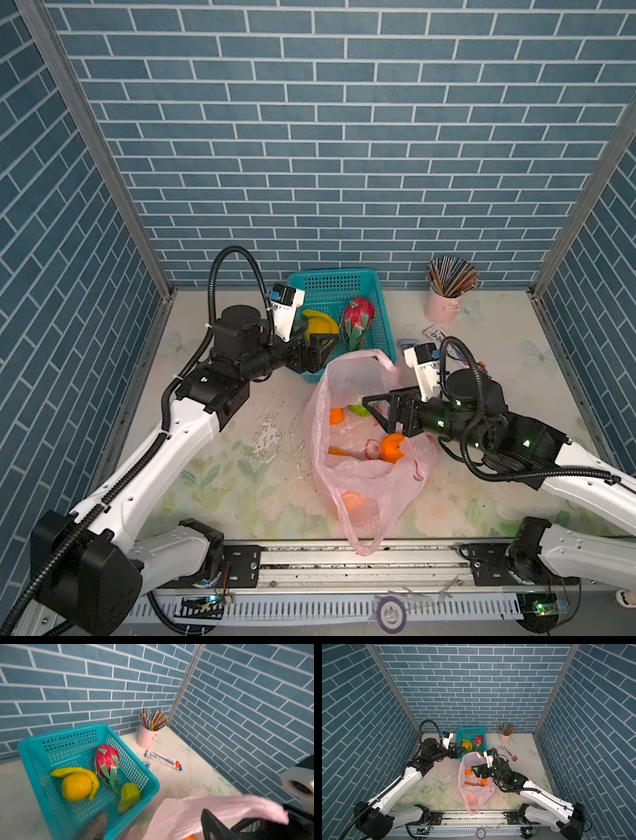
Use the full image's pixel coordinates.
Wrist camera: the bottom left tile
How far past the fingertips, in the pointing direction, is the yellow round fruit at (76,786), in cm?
approximately 17.2 cm

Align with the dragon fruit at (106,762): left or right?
left

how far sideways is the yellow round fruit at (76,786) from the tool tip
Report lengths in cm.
20.8 cm left

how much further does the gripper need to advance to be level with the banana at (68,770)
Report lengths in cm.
approximately 24.0 cm

